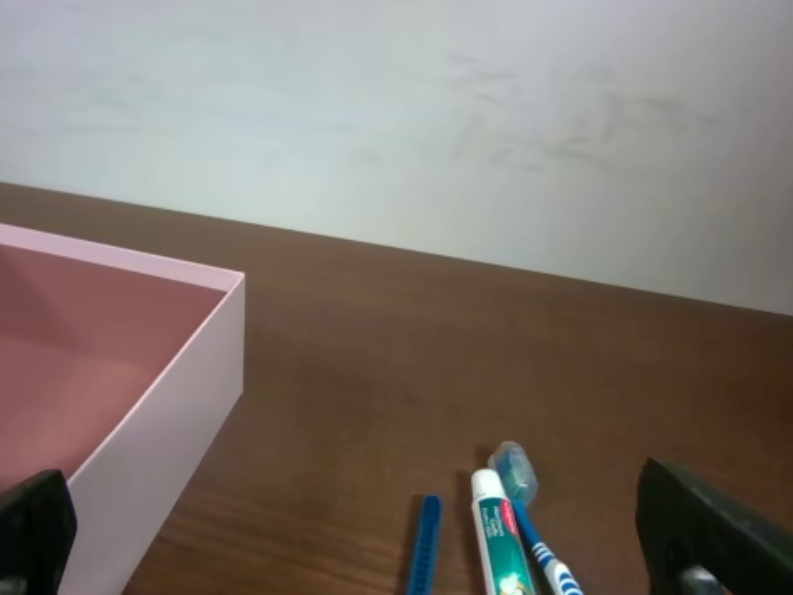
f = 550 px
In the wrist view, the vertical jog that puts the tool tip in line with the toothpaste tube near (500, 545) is 15.0 cm down.
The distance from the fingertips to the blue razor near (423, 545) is 21.4 cm.
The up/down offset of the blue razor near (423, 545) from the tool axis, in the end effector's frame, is 16.2 cm down.
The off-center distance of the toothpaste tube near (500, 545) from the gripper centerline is 8.1 cm right.
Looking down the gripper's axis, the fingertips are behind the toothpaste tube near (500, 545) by 12.1 cm.
